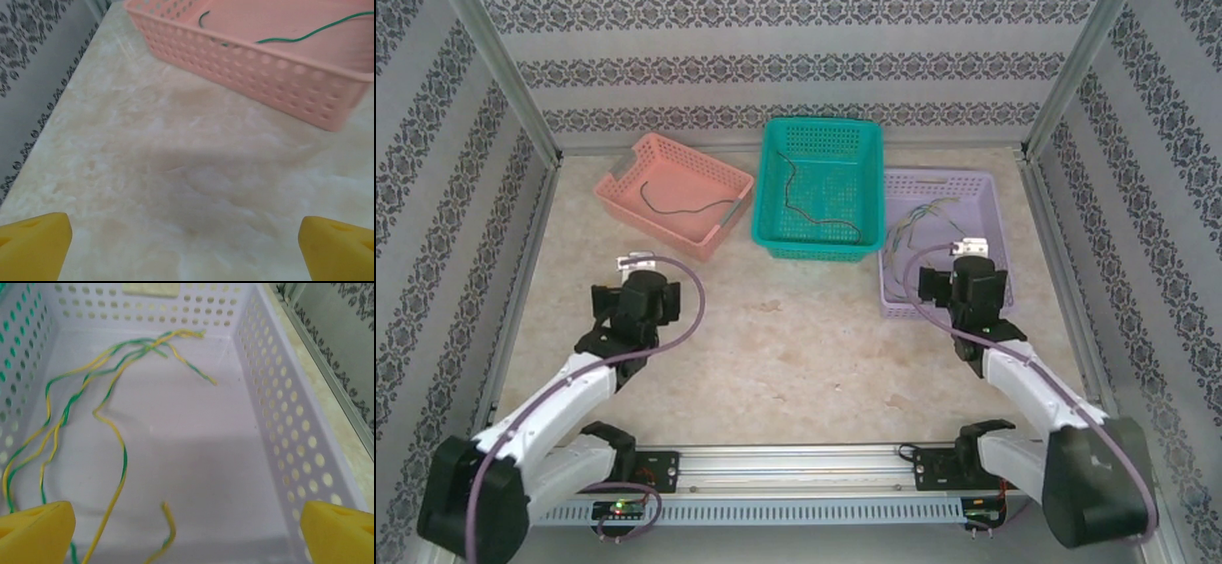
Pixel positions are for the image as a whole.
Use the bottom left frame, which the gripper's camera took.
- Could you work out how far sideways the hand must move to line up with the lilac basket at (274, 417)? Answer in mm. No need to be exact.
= right 86
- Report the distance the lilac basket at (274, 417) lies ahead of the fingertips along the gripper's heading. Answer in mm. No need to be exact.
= 136
